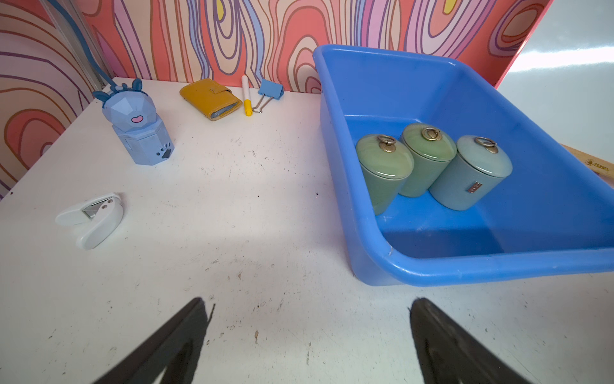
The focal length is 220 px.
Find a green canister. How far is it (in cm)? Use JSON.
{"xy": [431, 146], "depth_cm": 30.0}
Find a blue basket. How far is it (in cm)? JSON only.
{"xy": [538, 228], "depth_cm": 29.0}
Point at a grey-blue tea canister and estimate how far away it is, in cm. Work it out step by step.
Pixel: (480, 165)
Edge pixels: (454, 157), (485, 194)
Span in the image = √((485 - 454)² + (194 - 157)²) = 48 px
Physical span ≈ 6.9 cm
Distance = focal length × physical span / span in the image = 220 × 6.9 / 48 = 31.6 cm
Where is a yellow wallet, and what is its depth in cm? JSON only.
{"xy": [209, 96], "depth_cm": 42.7}
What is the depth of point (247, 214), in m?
0.305
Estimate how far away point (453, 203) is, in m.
0.347
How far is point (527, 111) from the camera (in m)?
0.432
